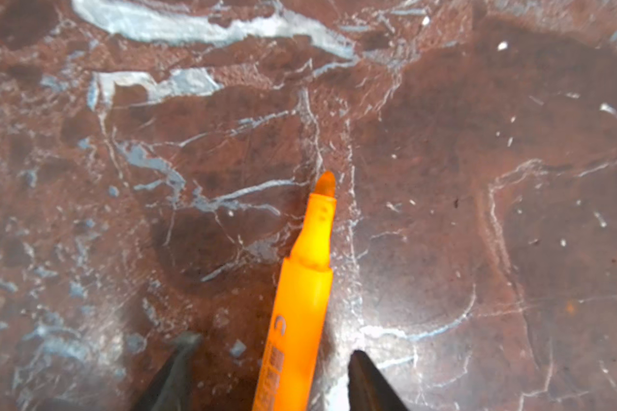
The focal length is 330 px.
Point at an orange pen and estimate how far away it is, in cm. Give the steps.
Position in the image: (301, 303)
Opposite edges: (271, 321), (322, 331)
Size in the image = sqrt((322 - 271)^2 + (331 - 321)^2) = 52 px
Actual size: about 1.5 cm
Depth = focal length * actual size / size in the image = 330 * 1.5 / 52 = 9.5 cm
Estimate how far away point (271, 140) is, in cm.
10.2
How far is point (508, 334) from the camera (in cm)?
11.7
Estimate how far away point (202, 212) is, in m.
0.10
